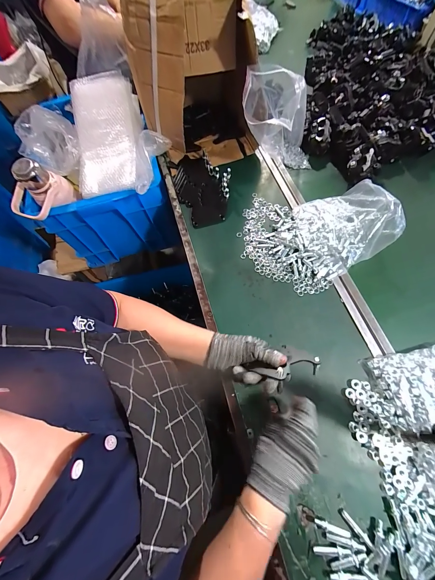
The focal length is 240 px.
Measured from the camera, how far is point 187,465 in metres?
0.263

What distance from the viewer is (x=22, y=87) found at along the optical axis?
51.51 inches

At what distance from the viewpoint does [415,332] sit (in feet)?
1.525

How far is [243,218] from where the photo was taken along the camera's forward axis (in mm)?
603

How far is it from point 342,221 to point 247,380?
411mm

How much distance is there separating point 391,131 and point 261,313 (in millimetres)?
594

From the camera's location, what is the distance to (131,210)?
700 millimetres

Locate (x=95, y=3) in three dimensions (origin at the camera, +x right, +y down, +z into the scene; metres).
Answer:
(-0.291, -0.686, 0.568)

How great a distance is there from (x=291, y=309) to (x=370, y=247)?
0.706 feet

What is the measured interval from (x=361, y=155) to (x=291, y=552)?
0.795m

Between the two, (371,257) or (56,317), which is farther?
(371,257)

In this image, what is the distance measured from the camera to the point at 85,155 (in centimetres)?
64.2

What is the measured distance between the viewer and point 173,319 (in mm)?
425

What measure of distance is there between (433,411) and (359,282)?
25.5 centimetres

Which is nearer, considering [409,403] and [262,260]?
[409,403]

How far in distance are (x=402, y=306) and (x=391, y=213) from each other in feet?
0.621

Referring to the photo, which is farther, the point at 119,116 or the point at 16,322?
the point at 119,116

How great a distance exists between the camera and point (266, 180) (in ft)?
2.140

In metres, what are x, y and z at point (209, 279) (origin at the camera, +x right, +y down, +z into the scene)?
(-0.018, -0.025, 0.551)

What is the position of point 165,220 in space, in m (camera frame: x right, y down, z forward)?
(-0.167, -0.221, 0.760)

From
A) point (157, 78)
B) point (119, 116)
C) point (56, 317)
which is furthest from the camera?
point (119, 116)

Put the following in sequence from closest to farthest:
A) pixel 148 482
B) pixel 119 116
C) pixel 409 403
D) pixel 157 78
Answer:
pixel 148 482, pixel 409 403, pixel 157 78, pixel 119 116

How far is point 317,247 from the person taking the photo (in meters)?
0.528
